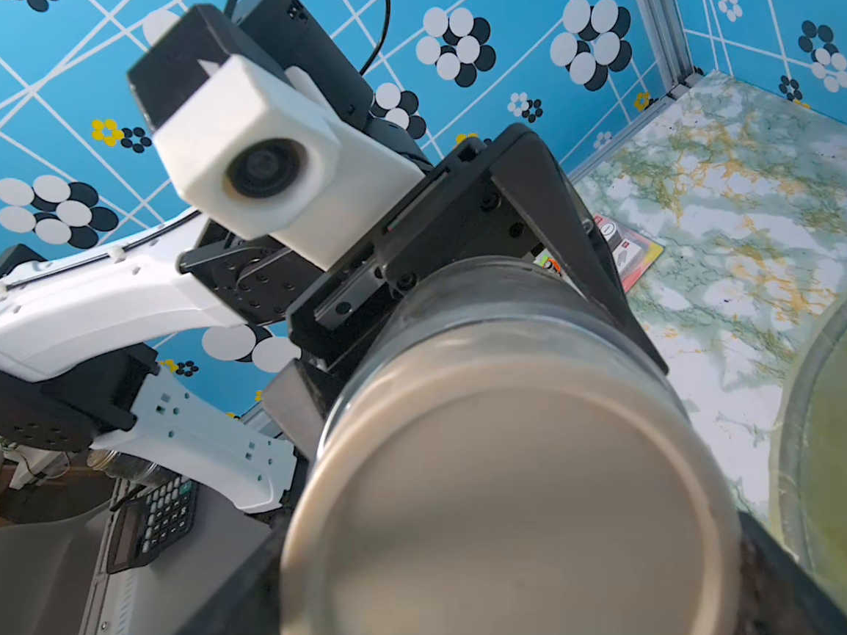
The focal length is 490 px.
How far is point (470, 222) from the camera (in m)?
0.16
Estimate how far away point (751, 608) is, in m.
0.07
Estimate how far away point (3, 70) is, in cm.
55.7
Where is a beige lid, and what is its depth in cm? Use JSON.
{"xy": [429, 557], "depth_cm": 7.8}
